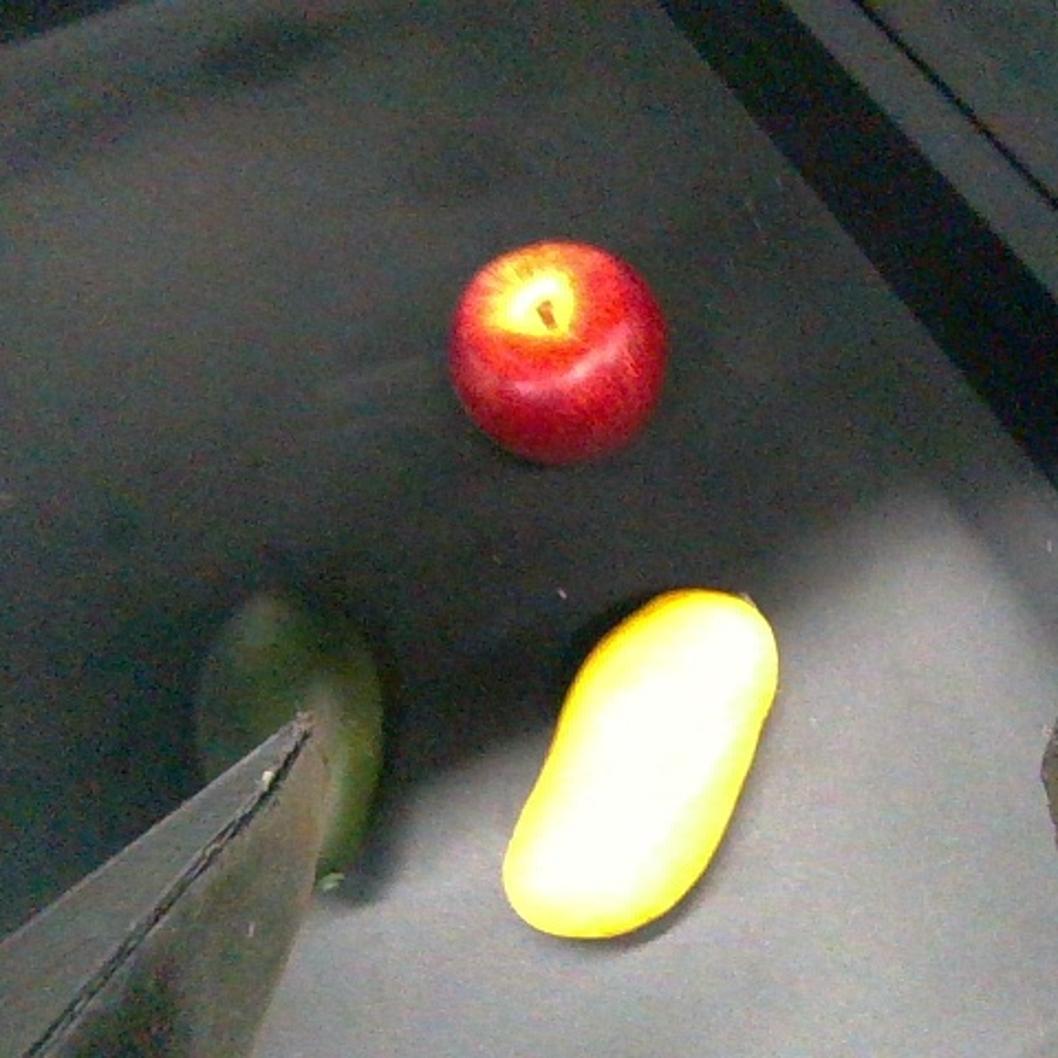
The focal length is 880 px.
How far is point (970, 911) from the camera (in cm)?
27.6
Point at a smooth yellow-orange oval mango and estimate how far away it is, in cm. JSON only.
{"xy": [649, 759], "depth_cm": 26.1}
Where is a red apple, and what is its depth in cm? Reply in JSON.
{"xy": [554, 349], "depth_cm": 30.4}
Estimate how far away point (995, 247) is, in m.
0.313
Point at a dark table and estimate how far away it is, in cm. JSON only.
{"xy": [113, 331], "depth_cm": 39.4}
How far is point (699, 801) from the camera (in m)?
0.261
